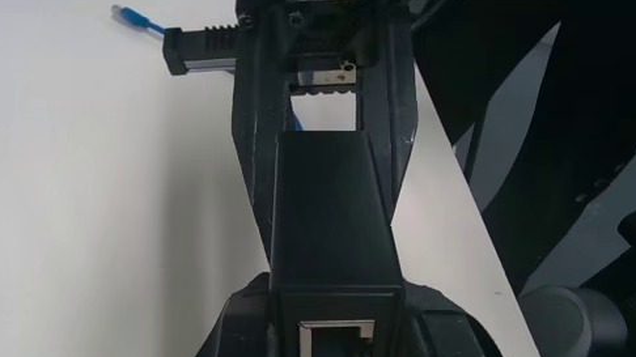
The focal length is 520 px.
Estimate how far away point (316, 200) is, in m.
0.10
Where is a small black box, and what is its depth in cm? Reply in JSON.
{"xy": [331, 249], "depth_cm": 8.5}
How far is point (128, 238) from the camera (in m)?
0.28
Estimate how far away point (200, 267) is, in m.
0.28
